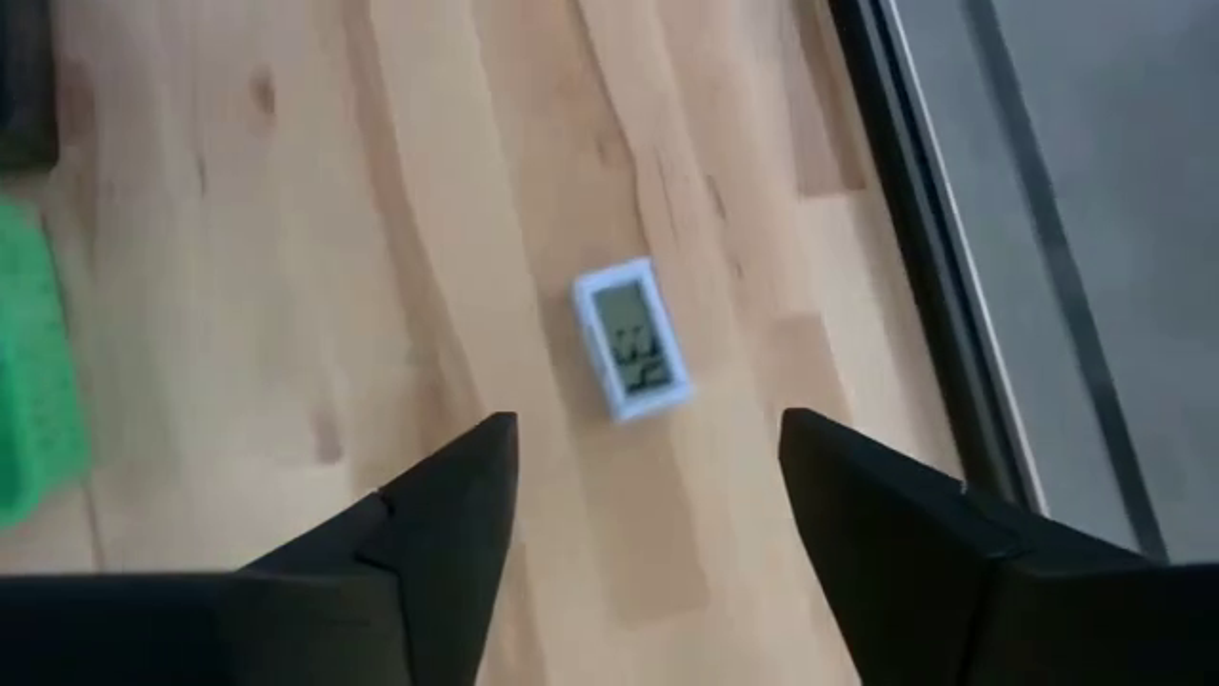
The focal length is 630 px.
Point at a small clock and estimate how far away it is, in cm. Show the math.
Pixel: (633, 338)
Endpoints: (606, 267), (654, 412)
Span in pixels = √((654 - 606)² + (412 - 267)²) = 153 px
True span ≈ 6.3 cm
Depth = focal length × true span / span in pixels = 630 × 6.3 / 153 = 25.9 cm
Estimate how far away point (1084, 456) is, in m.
0.314
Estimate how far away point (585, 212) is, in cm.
27.7
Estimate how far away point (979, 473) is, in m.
0.293
